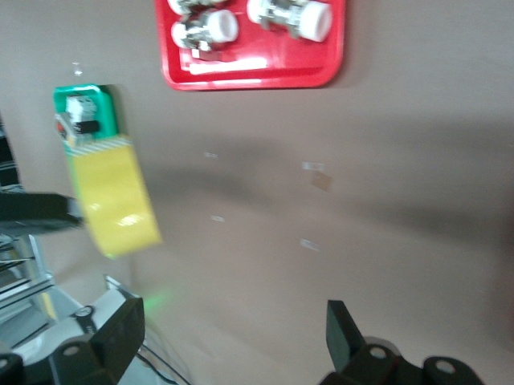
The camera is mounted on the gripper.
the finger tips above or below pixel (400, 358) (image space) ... Above.
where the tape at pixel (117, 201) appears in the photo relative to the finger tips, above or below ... Above.
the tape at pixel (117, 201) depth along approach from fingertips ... 0.149 metres.
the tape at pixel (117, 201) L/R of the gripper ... Left.
